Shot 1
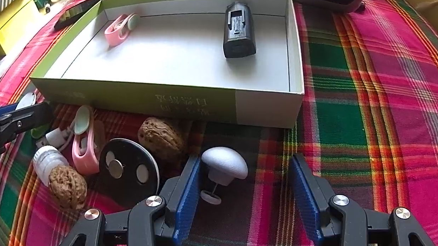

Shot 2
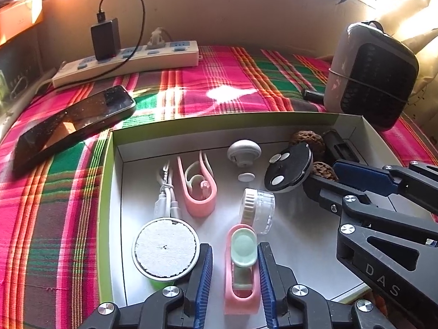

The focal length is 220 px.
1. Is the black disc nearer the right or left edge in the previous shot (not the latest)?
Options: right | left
left
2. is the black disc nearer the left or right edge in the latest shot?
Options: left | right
right
